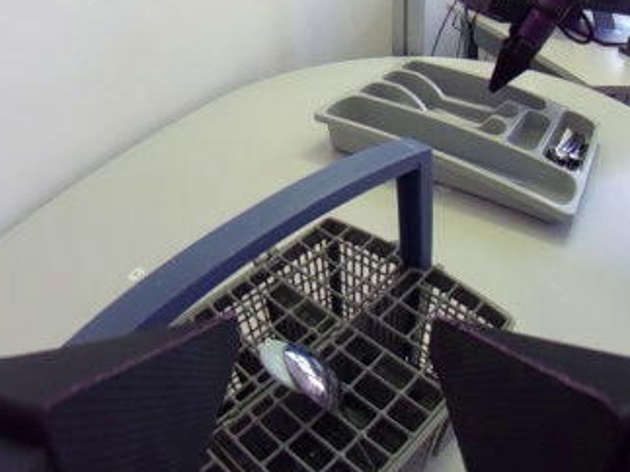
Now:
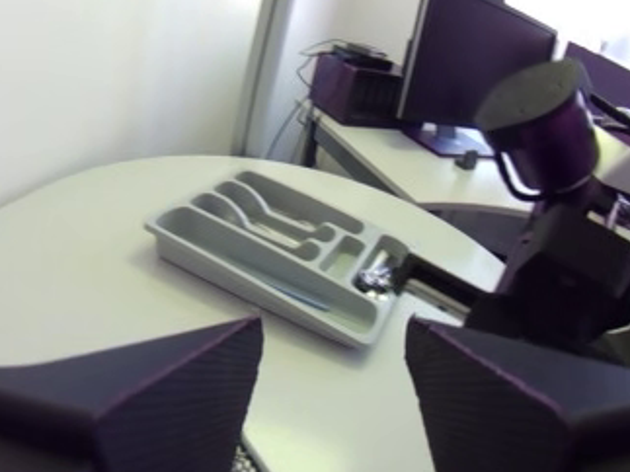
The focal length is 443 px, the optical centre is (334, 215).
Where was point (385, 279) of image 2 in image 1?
[575, 154]
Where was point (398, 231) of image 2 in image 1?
[580, 108]
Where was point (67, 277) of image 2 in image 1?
[236, 180]
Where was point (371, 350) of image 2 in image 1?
[573, 223]
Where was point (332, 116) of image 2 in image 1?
[487, 14]
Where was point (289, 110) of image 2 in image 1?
[443, 15]
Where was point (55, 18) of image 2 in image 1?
out of view
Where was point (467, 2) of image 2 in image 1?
out of view
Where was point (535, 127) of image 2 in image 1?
moved
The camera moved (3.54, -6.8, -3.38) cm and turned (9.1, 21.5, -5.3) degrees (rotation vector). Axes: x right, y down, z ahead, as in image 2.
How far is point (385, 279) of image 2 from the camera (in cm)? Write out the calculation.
Same point in image 1: (575, 154)
Lens distortion: too large to triangulate
Estimated depth ≈ 68.5 cm
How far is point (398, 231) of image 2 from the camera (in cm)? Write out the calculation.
Same point in image 1: (580, 108)
Lens distortion: too large to triangulate
Estimated depth ≈ 87.0 cm
